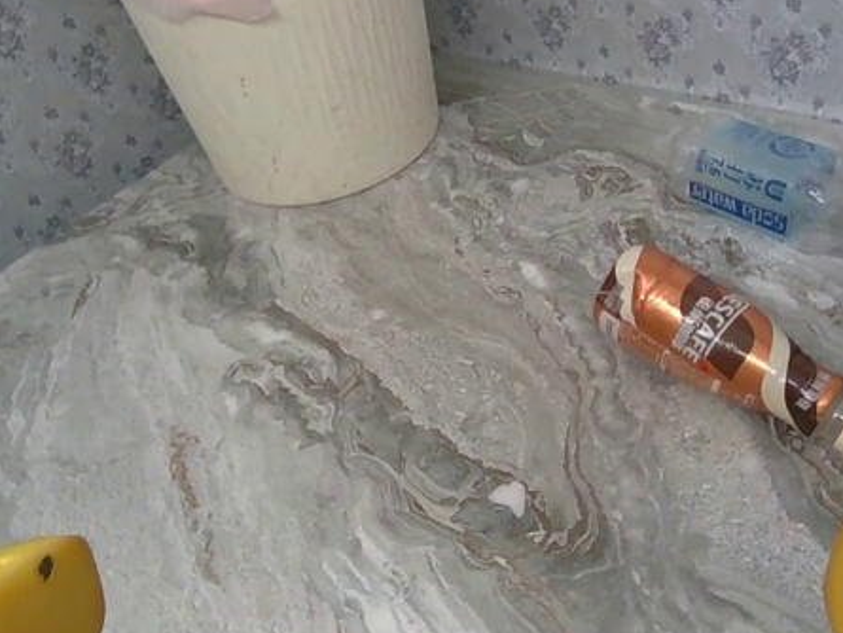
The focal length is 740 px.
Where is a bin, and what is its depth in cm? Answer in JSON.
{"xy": [311, 59], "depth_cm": 55.3}
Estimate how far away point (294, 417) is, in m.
0.469
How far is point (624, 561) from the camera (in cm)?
36.2
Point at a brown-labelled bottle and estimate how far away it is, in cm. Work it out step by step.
Location: (722, 340)
Edge pixels: (725, 395), (770, 316)
Span in the image = sqrt((770 - 725)**2 + (395 - 316)**2) = 91 px
Physical span ~ 4.9 cm
Depth = focal length * physical span / span in the image = 740 * 4.9 / 91 = 39.8 cm
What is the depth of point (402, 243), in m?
0.581
